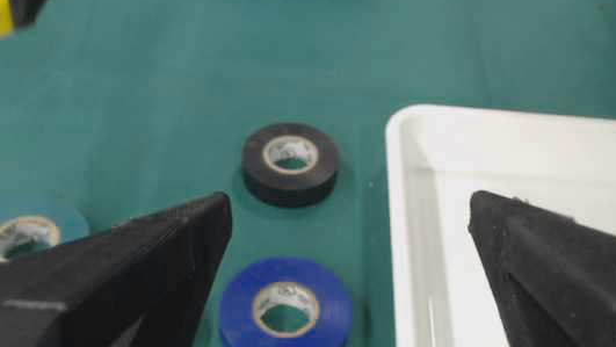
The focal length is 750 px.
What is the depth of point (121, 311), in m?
0.103
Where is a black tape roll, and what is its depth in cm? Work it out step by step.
Pixel: (282, 187)
Edges: (243, 165), (339, 165)
Span in the image = 339 - 243 = 96 px
Real span ~ 6.3 cm
Depth = focal length * real span / span in the image = 750 * 6.3 / 96 = 49.2 cm
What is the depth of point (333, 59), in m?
0.615
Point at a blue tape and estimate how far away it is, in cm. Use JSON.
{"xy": [73, 228], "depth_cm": 43.9}
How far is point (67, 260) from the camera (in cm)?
10.5
